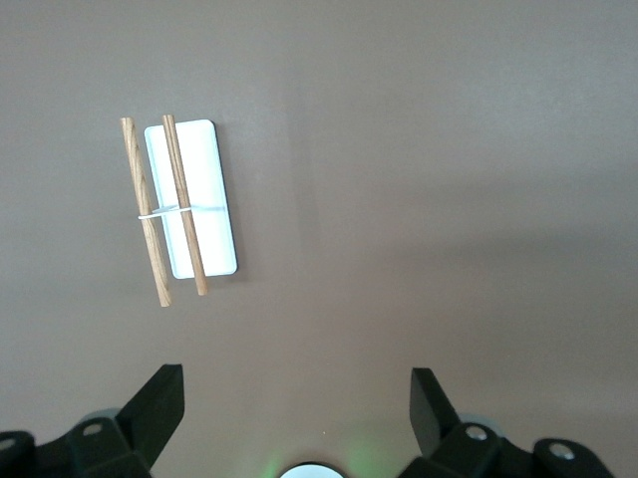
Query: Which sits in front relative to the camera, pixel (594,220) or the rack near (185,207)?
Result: The rack near (185,207)
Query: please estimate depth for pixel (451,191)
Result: 0.587 m
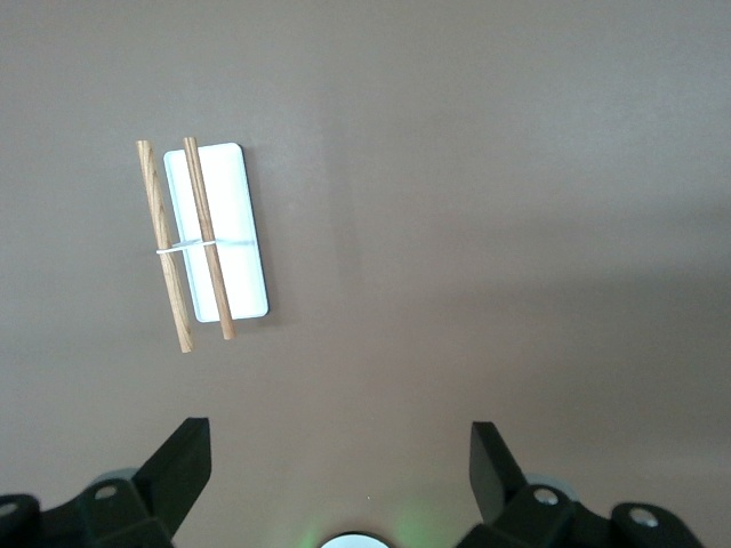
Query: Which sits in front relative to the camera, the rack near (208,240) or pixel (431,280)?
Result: The rack near (208,240)
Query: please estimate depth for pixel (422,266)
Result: 0.616 m
